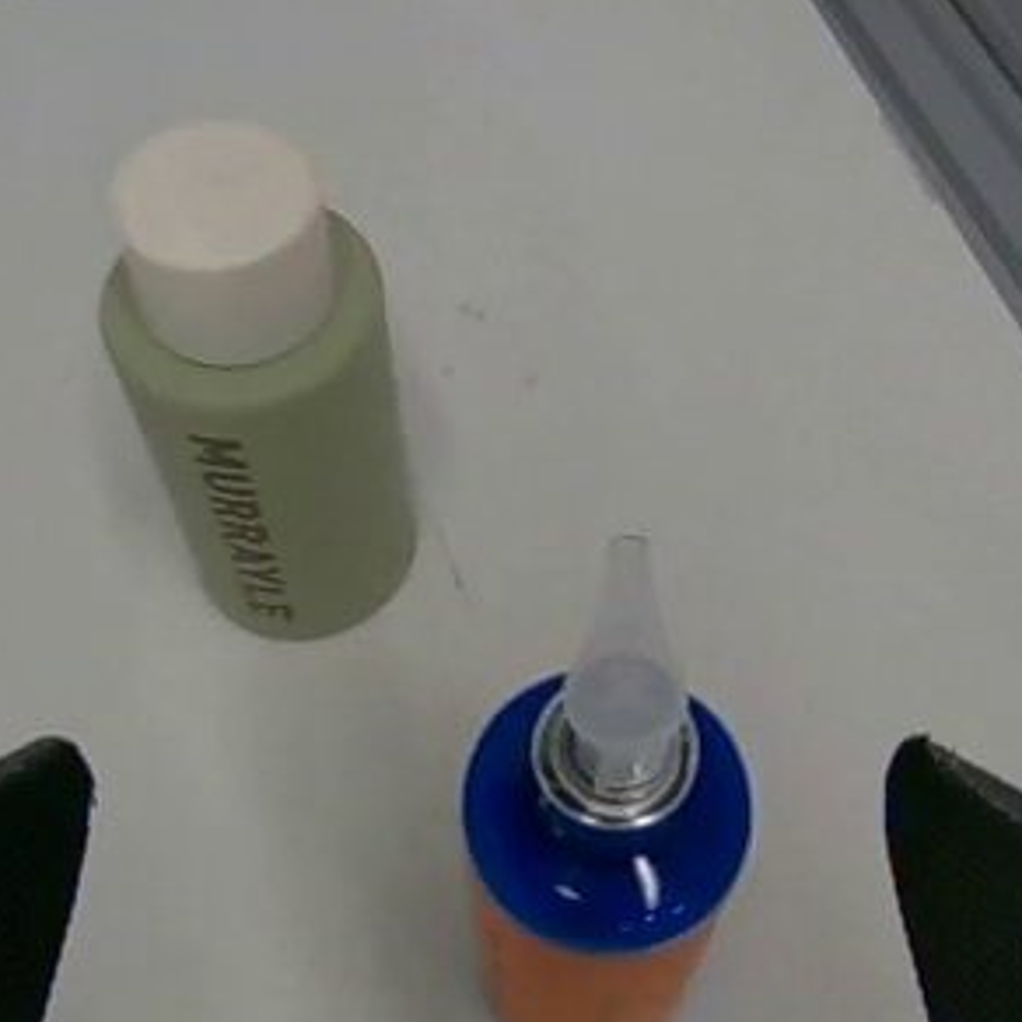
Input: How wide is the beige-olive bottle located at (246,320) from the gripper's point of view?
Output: It measures about 6.2 centimetres.
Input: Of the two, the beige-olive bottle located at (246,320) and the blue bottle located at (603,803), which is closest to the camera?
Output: Pretty sure it's the blue bottle.
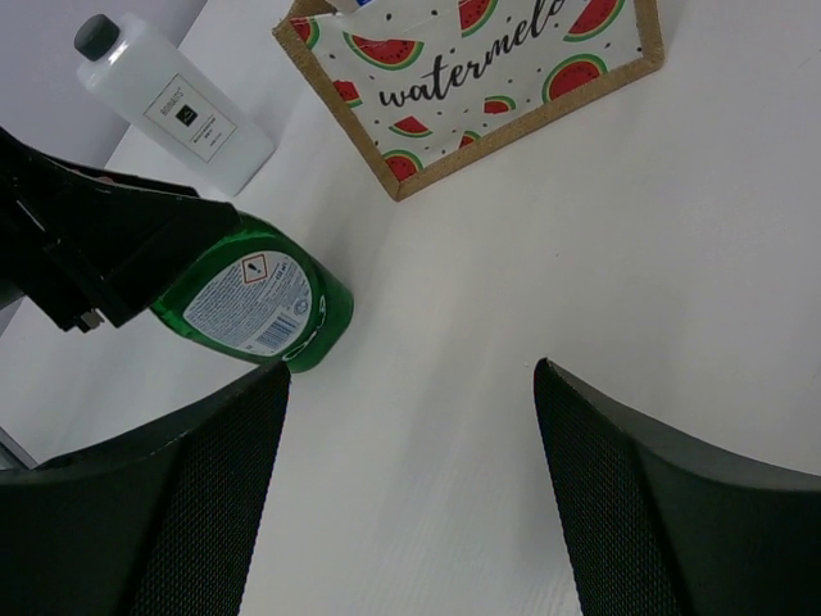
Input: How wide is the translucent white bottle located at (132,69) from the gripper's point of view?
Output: It measures about 7.0 centimetres.
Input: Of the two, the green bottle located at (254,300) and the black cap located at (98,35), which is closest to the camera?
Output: Pretty sure it's the green bottle.
